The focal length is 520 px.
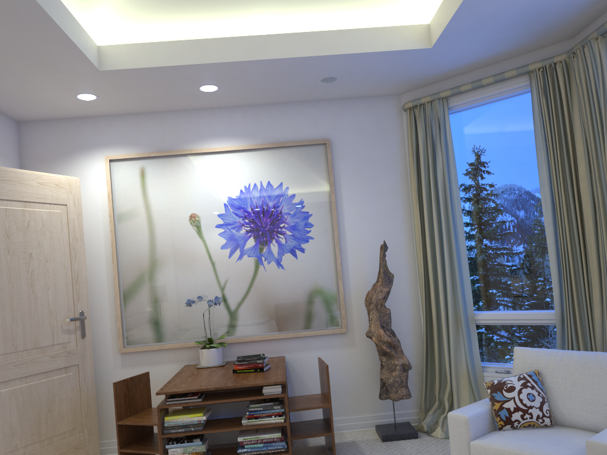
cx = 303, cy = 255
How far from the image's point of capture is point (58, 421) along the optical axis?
3.43 m

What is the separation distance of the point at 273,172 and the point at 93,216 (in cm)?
137

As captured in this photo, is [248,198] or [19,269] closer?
[19,269]

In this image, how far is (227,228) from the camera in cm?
392

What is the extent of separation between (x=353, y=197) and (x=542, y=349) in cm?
177

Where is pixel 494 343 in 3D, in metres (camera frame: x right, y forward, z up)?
(1.32, 3.62, -0.61)

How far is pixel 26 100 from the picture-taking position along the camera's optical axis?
3.48 metres

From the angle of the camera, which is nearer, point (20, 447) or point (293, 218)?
point (20, 447)

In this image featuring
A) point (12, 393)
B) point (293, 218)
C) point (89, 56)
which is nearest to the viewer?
point (89, 56)

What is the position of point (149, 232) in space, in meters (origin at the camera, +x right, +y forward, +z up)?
(-1.14, 3.90, 0.17)

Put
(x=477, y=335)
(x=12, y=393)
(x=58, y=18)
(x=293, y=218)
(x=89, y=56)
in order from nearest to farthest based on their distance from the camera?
(x=58, y=18) < (x=89, y=56) < (x=12, y=393) < (x=477, y=335) < (x=293, y=218)

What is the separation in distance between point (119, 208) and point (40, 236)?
626 mm

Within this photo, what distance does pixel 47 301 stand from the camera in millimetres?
3445

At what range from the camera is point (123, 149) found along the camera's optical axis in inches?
154

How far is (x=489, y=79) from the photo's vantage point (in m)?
3.48

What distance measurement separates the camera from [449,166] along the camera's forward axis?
3736 millimetres

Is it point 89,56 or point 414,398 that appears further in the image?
point 414,398

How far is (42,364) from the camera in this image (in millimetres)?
3373

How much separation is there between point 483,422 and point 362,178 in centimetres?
203

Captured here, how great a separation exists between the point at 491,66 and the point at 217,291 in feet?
8.17

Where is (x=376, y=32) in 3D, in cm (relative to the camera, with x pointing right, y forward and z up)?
(44, 318, 135)

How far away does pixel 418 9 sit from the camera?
3.24 metres

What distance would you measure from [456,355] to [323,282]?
1084 mm
